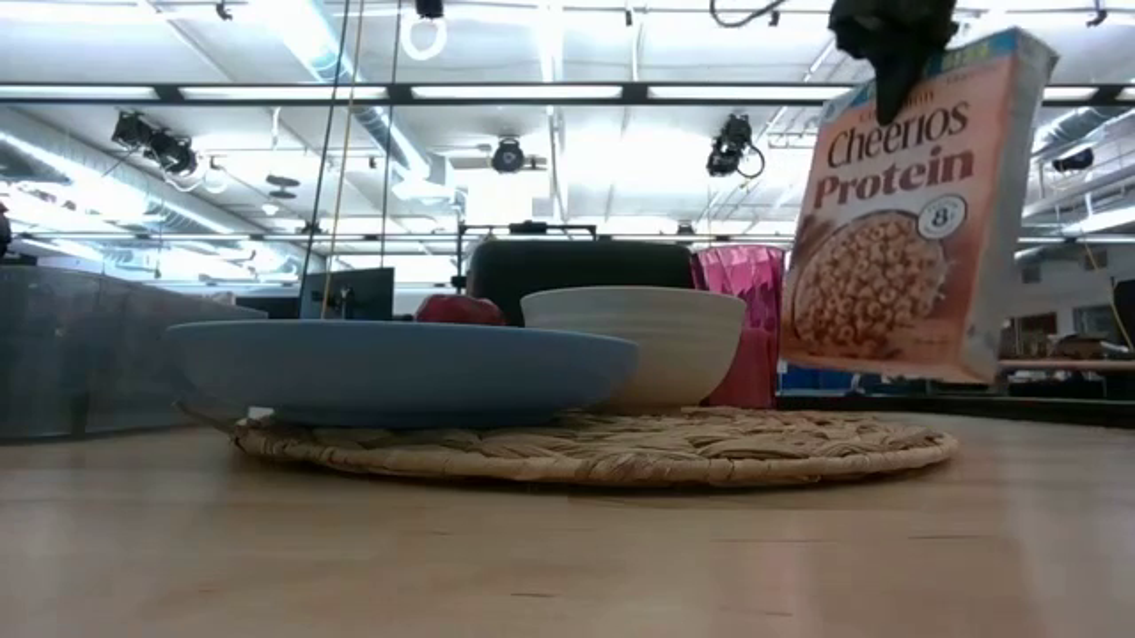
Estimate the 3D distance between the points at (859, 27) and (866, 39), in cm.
2.5
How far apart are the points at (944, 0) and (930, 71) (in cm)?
6.0
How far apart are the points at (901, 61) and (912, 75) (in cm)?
1.8
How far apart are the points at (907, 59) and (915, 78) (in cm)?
2.7
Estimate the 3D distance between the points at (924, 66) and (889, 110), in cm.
4.9
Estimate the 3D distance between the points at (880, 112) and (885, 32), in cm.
7.2
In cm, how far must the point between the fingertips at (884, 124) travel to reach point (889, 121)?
0.7
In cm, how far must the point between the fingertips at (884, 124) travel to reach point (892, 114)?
1.2
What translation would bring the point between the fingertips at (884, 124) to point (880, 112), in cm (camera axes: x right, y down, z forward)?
-0.5, -1.1, -0.3
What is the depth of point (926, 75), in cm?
55.1
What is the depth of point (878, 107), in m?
0.57
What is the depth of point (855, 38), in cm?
60.9
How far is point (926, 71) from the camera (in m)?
0.55
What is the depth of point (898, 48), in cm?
54.6
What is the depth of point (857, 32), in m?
0.60
